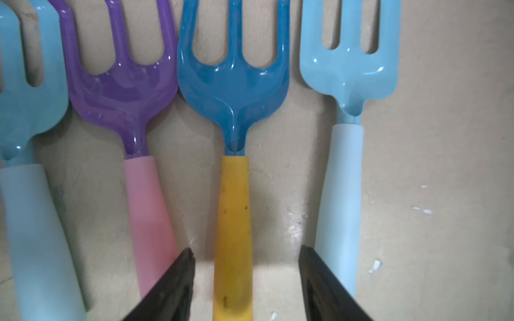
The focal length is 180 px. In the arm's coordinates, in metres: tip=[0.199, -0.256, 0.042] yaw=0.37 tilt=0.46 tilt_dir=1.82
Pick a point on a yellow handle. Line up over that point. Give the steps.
Yellow handle: pixel (233, 308)
Spot straight below the gripper: (248, 250)
Gap right in the picture: about -0.009 m
Gap up in the picture: about -0.028 m
Picture right, in the arm's axes = (cos(yaw), sin(yaw)) = (cos(0.37), sin(0.37)) = (0.932, 0.362)
Picture up, in the arm's axes = (-sin(yaw), cos(yaw)) = (-0.362, 0.932)
Move = gap right * picture right + gap up * picture up = -0.009 * (0.932, 0.362) + (-0.028) * (-0.362, 0.932) = (0.002, -0.029) m
Target = tip + move = (0.199, -0.256) + (0.002, -0.029) = (0.201, -0.285) m
Distance to move = sqrt(0.002^2 + (-0.029)^2) = 0.029 m
Lined up before moving (within 0.02 m)? 0.029 >= 0.02, so no
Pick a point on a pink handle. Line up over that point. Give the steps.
Pink handle: pixel (156, 253)
Spot straight below the gripper: (248, 250)
Gap right in the picture: about -0.052 m
Gap up in the picture: about -0.001 m
Picture right, in the arm's axes = (cos(yaw), sin(yaw)) = (cos(0.37), sin(0.37)) = (0.932, 0.362)
Picture up, in the arm's axes = (-sin(yaw), cos(yaw)) = (-0.362, 0.932)
Move = gap right * picture right + gap up * picture up = -0.052 * (0.932, 0.362) + (-0.001) * (-0.362, 0.932) = (-0.048, -0.020) m
Target = tip + move = (0.199, -0.256) + (-0.048, -0.020) = (0.151, -0.276) m
Distance to move = sqrt((-0.048)^2 + (-0.020)^2) = 0.052 m
Lined up before moving (within 0.02 m)? 0.052 >= 0.02, so no
